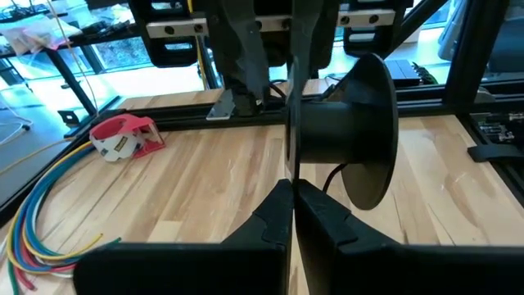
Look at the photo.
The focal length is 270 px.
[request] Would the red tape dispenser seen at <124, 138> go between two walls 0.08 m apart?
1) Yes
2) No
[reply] 2) No
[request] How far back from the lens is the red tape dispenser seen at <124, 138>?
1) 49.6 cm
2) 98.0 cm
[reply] 1) 49.6 cm
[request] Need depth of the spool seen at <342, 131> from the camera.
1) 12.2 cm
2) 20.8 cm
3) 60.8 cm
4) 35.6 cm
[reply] 1) 12.2 cm
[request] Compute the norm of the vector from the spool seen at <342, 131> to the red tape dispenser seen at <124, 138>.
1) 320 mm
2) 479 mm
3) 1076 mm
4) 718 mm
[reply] 2) 479 mm
